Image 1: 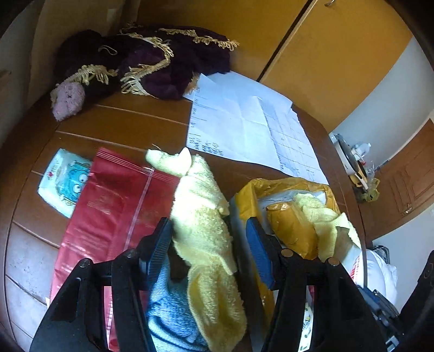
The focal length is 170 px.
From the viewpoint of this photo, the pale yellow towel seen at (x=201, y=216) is 115 mm away.
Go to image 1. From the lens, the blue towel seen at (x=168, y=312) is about 84 mm away.
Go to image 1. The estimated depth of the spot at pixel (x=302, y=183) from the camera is 189 mm.
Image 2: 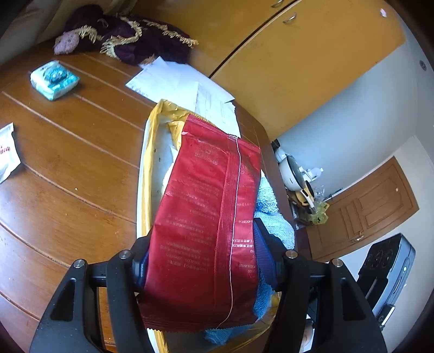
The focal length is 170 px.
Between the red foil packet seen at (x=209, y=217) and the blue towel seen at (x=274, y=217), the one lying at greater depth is the blue towel.
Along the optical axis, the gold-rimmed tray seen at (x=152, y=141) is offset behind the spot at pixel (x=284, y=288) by 87 mm.
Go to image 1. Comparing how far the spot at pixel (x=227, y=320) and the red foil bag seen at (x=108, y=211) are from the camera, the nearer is the spot at pixel (x=227, y=320).
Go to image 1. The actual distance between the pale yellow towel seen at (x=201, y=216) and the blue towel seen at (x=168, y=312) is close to 74 mm.
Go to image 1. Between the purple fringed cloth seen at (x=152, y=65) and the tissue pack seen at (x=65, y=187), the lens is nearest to the tissue pack.
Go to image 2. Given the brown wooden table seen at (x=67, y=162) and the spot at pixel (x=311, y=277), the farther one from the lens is the brown wooden table seen at (x=67, y=162).
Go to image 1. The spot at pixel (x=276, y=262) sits 71 mm from the camera.
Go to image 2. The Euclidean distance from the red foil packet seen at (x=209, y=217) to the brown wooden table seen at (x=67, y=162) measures 149 mm.
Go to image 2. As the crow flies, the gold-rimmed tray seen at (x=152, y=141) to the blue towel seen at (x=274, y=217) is 138 mm.
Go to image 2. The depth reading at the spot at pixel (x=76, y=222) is 110 mm.
